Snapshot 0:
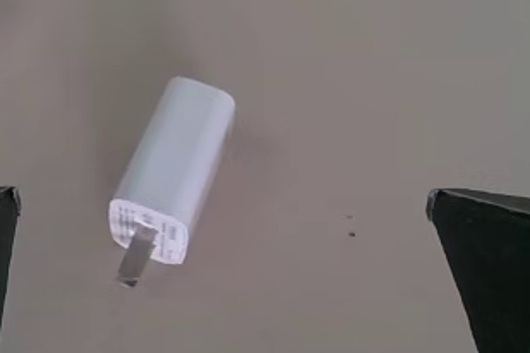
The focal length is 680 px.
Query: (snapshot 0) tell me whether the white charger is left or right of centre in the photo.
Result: left
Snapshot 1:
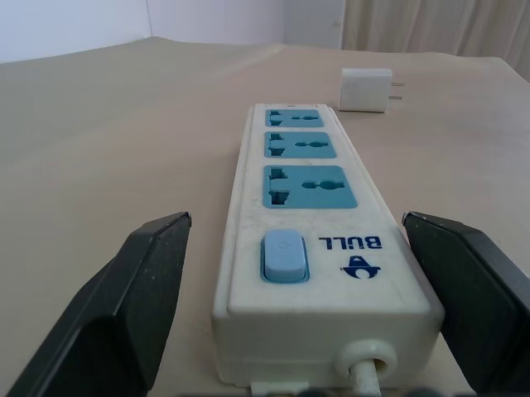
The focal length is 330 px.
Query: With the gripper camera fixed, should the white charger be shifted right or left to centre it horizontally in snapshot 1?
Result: left
